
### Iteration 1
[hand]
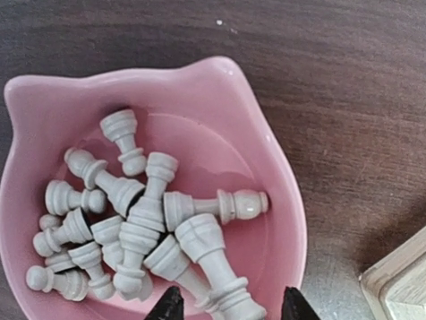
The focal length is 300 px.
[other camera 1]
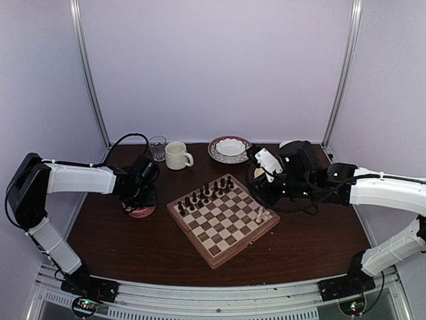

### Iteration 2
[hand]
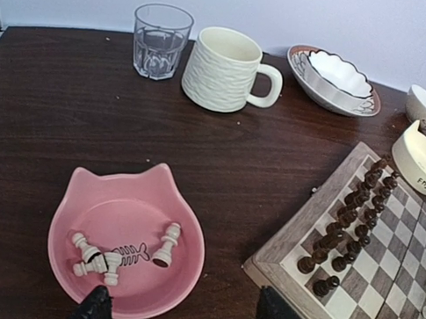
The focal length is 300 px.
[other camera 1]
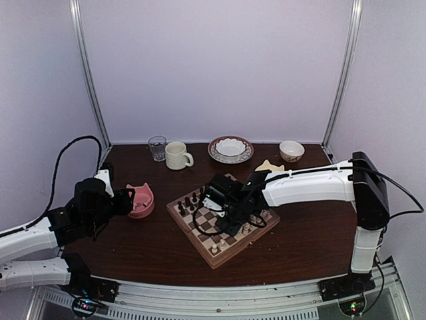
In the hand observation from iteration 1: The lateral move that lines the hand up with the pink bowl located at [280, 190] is 0.017m right.
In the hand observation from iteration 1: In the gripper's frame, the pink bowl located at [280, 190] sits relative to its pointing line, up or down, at 0.026m up.
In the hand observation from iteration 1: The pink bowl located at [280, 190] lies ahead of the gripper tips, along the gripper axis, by 0.030m.
